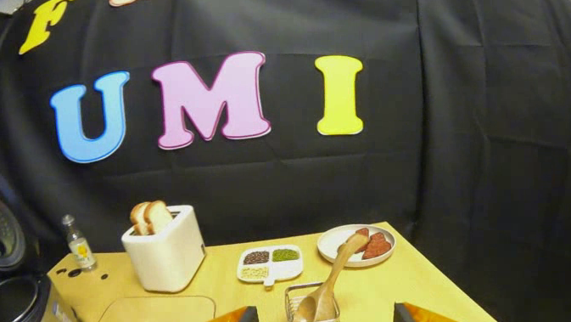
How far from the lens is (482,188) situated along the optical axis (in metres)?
0.790

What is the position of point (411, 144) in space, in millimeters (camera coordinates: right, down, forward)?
(495, -86, 999)

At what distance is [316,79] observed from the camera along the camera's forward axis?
89.1cm

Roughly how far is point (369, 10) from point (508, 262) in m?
1.250

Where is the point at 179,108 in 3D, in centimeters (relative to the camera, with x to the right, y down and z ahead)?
(-33.4, -19.1, 79.2)

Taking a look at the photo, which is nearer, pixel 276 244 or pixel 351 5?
pixel 276 244

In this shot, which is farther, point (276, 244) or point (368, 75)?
point (368, 75)

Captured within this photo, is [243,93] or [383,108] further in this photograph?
[383,108]

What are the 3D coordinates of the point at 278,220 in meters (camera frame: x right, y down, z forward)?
(-0.026, 0.227, 0.905)

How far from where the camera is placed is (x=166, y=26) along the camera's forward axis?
742 millimetres

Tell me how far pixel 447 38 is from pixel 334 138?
70.7cm

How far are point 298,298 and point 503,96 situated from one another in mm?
960

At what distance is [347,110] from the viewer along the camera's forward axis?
0.927m

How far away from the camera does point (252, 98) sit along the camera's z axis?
84.3cm

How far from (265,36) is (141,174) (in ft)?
2.121

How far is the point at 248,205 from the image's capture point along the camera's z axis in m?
0.878

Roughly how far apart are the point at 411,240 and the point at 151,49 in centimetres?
132.8

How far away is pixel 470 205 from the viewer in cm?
83.4

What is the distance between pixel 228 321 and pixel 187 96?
80.2cm

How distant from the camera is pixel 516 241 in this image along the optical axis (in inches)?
25.66

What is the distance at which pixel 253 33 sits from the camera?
0.825m
